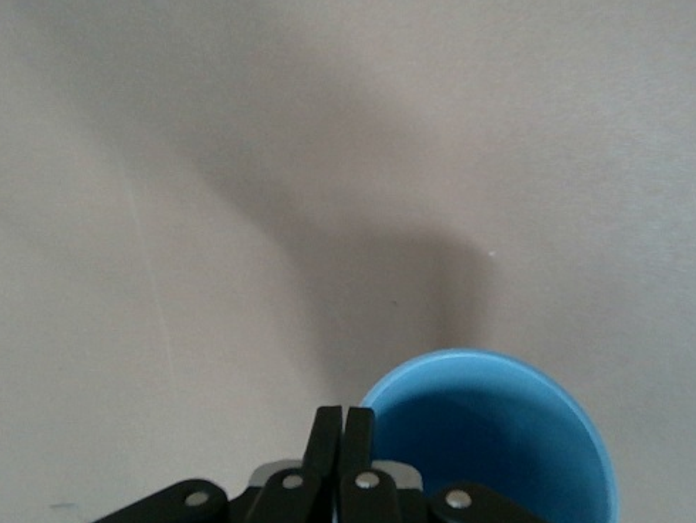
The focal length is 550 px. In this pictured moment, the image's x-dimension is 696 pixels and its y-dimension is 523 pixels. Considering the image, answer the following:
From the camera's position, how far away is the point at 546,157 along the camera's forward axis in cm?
21.0

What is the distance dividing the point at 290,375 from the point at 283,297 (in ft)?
0.142

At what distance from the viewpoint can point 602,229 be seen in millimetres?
219

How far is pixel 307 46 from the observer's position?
20.7cm

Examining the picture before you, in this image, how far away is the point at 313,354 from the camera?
0.870 feet

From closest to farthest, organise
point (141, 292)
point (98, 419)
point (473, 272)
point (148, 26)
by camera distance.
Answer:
point (148, 26) < point (473, 272) < point (141, 292) < point (98, 419)

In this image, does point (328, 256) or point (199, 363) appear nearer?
point (328, 256)

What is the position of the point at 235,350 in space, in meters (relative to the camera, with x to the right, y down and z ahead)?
(-0.054, 0.043, 0.269)

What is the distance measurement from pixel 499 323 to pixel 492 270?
0.026m

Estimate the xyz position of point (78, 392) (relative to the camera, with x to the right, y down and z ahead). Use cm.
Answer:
(-13.9, 6.8, 29.3)

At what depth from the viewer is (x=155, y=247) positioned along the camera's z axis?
252 millimetres

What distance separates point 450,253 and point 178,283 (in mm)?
125

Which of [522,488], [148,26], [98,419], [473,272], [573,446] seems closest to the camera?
[573,446]

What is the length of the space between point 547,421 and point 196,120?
0.172 meters

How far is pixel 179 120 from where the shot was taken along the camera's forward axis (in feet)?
0.740

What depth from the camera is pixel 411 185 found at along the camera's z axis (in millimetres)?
223

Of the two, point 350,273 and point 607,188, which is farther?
point 350,273

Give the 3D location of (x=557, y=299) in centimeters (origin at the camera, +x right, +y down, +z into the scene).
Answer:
(9.1, 1.6, 23.5)

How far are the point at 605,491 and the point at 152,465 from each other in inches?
9.50

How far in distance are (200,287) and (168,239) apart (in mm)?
26

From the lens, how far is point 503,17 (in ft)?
0.628

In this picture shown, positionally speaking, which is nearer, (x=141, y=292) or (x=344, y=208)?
(x=344, y=208)

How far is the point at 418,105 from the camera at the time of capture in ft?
0.687
